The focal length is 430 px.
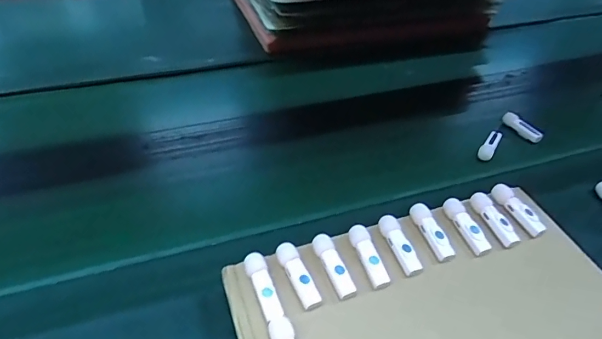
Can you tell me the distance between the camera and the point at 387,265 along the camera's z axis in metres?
0.403

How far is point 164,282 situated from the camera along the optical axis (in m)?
0.438

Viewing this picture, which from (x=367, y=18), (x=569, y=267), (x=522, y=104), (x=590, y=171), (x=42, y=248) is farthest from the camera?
(x=367, y=18)

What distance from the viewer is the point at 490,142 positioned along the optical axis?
0.610 m

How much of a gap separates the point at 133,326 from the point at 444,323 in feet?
0.921

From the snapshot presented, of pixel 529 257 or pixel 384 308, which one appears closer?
pixel 384 308

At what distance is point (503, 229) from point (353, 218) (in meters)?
0.166

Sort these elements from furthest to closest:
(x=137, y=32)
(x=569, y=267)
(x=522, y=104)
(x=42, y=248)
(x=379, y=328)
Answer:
1. (x=137, y=32)
2. (x=522, y=104)
3. (x=42, y=248)
4. (x=569, y=267)
5. (x=379, y=328)

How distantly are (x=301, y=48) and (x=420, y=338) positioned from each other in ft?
2.067

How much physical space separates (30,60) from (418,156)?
3.694 feet

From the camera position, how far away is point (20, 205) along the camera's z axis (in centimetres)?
53.3

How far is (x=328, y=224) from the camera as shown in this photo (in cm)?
51.5

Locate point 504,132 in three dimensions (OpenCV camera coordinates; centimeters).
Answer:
(30.2, -5.5, 63.7)

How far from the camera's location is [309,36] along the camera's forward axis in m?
0.819

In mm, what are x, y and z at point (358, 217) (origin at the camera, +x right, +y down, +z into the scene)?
(70, 58, 521)

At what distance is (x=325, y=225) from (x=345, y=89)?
407 mm

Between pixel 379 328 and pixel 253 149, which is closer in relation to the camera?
pixel 379 328

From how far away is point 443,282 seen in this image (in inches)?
15.68

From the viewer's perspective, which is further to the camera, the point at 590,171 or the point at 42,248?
the point at 590,171

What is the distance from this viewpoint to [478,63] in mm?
804

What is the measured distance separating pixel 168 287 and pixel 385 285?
0.216 m

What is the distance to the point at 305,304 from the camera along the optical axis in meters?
0.372

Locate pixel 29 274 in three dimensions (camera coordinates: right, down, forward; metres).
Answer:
(-0.287, 0.111, 0.452)
